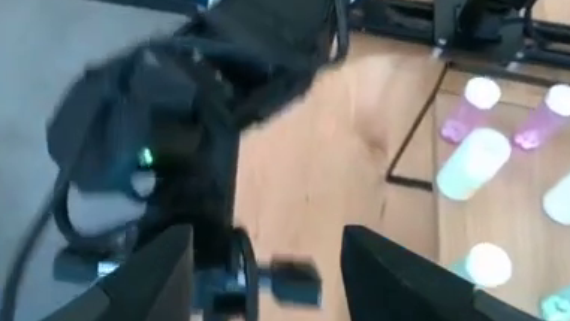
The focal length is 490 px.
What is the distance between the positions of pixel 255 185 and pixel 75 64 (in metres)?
1.377

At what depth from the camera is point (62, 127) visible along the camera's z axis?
0.840ft

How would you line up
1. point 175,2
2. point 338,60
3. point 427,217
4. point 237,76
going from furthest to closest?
1. point 175,2
2. point 427,217
3. point 338,60
4. point 237,76

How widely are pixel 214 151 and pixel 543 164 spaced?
31.7cm

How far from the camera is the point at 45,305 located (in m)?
1.210

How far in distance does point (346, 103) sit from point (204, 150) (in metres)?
0.406

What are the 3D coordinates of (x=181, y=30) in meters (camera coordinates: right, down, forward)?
(-0.066, -0.083, 0.304)

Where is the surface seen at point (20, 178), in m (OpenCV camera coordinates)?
(-0.820, 0.055, 1.407)

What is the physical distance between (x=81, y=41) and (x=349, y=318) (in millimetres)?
1618

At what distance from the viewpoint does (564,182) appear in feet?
1.328

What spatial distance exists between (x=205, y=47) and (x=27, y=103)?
152.9 centimetres

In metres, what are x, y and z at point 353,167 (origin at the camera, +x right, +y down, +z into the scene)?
(0.081, 0.009, 0.608)

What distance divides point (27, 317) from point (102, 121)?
46.73 inches

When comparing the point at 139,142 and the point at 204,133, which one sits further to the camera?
the point at 204,133

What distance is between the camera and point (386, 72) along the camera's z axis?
70.3 cm

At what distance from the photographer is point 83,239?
0.317 meters

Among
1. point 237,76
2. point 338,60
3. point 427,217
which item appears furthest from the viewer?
point 427,217

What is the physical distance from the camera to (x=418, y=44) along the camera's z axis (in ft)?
2.422

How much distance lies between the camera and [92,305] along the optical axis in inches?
2.61

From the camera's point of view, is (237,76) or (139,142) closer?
(139,142)

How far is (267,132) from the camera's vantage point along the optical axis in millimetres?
620

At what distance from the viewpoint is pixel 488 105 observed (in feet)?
1.359

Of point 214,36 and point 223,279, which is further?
point 214,36
